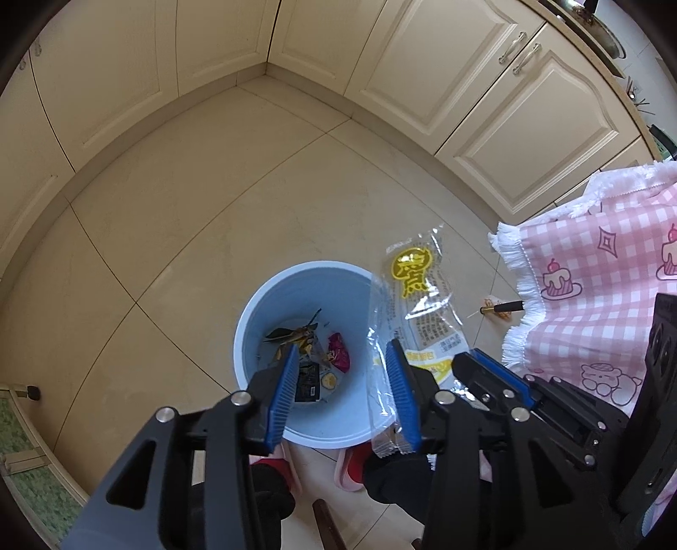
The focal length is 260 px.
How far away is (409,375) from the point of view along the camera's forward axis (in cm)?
8.8

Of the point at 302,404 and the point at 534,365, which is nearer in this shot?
the point at 534,365

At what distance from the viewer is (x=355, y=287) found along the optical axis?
0.379 meters

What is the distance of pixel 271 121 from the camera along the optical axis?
744 millimetres

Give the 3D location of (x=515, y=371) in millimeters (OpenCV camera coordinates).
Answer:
(200, 102, 237)

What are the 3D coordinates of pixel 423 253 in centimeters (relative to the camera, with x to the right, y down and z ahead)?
(7.0, -2.5, 21.1)

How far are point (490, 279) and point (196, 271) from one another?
0.880 m

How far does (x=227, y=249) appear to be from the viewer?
563mm

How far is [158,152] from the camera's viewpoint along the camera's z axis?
58.1 centimetres

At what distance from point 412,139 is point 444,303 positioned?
82.2cm

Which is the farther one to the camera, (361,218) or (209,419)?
(361,218)

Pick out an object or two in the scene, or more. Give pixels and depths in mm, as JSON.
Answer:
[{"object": "magenta wrapper", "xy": [339, 356], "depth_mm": 534}]

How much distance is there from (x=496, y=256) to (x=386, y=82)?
28.55 inches

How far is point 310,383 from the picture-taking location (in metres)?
0.509

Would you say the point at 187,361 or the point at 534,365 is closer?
the point at 534,365

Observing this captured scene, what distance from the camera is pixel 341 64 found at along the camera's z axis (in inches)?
26.22

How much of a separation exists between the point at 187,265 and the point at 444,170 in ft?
2.833

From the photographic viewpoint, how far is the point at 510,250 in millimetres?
233
